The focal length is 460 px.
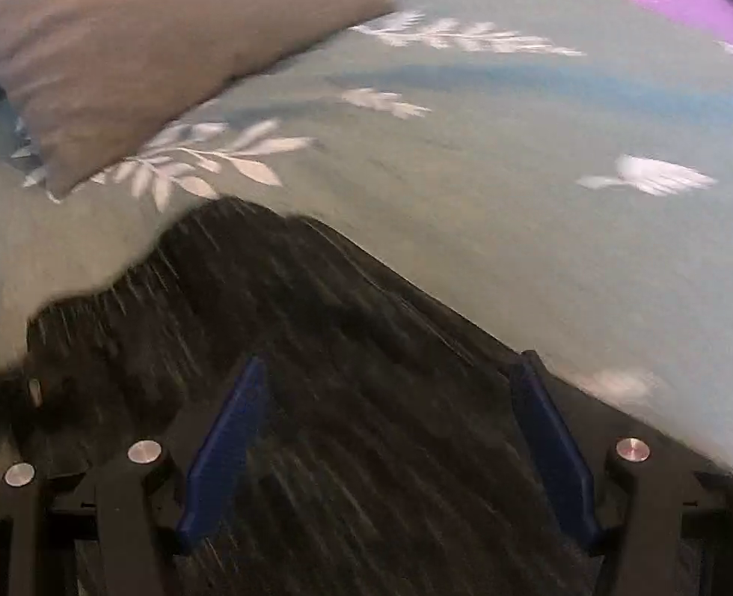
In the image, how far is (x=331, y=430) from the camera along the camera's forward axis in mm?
178

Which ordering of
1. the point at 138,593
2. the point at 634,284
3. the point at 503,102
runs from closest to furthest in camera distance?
the point at 138,593
the point at 634,284
the point at 503,102

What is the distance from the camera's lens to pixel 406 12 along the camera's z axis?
454 millimetres

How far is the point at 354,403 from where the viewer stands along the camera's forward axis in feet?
0.607

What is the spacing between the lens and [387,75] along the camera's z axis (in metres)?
0.360

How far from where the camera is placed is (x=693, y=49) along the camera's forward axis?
339 mm

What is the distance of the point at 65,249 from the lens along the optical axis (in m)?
0.271

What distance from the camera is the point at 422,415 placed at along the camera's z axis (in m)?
0.181

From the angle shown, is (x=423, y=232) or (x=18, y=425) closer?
(x=18, y=425)

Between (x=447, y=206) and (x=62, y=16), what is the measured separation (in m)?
0.361

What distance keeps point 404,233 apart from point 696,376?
6.98 inches

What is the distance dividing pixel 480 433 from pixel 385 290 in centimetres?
8.0

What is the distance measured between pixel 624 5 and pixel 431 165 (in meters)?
0.385

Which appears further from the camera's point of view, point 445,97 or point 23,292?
point 445,97

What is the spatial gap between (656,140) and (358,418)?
297 mm

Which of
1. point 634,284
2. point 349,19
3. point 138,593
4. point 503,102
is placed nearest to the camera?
point 138,593

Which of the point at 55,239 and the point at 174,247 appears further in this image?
the point at 55,239

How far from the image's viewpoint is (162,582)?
5.1 centimetres

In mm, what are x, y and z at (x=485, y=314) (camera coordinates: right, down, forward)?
(58, 9, 220)

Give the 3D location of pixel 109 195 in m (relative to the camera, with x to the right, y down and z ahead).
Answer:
(-0.200, -0.074, 0.310)

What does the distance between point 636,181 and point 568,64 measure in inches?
5.89

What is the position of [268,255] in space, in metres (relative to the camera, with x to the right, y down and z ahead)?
(-0.048, -0.020, 0.220)

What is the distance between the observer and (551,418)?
88 millimetres
